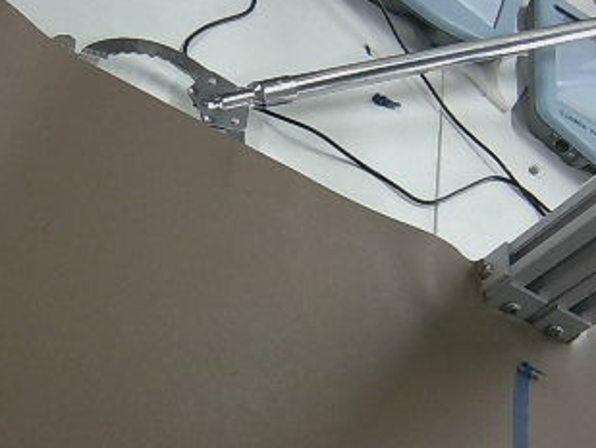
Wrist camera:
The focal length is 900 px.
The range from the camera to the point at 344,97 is 77.0 centimeters.
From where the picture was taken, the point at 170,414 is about 38.7 centimeters away.
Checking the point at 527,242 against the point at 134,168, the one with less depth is the point at 134,168.
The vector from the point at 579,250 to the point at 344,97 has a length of 31.3 centimeters.
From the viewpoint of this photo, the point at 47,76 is 46.0 centimeters away.
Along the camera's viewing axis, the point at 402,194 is 74.3 centimeters out.
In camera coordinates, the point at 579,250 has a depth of 50.4 centimeters.
